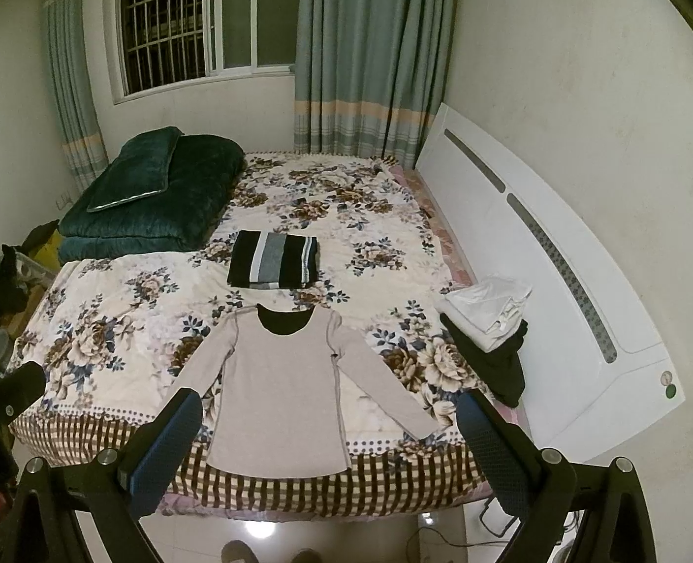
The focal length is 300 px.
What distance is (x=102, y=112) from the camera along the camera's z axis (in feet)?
2.00

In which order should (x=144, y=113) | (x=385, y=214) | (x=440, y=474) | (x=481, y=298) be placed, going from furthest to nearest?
(x=144, y=113), (x=385, y=214), (x=481, y=298), (x=440, y=474)

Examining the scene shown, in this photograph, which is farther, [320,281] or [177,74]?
[177,74]

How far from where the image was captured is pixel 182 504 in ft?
0.57

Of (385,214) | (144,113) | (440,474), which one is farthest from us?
(144,113)

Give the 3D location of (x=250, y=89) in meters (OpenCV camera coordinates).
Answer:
(-0.223, -0.477, 0.615)

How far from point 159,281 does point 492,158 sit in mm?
489

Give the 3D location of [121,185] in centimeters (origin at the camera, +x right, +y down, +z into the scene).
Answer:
(-38.5, -17.6, 40.5)

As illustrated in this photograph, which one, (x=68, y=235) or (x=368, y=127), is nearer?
(x=68, y=235)

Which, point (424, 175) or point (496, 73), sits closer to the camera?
point (496, 73)

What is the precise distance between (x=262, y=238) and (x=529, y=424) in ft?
1.21

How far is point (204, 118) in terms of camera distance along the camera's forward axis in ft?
2.18

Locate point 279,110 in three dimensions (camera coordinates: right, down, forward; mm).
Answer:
(-158, -425, 657)

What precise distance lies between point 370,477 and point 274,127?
75.9 centimetres

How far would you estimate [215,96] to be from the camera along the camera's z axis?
623 millimetres

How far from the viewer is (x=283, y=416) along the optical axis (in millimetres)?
229

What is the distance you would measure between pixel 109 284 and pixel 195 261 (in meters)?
0.15

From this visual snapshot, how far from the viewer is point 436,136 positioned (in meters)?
0.57

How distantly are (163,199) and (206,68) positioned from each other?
47.1 centimetres

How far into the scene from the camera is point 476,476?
0.637 feet

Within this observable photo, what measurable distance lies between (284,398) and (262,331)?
7.7 cm

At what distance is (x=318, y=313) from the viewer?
31.2cm

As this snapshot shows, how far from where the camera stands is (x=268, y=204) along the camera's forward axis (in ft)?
1.53
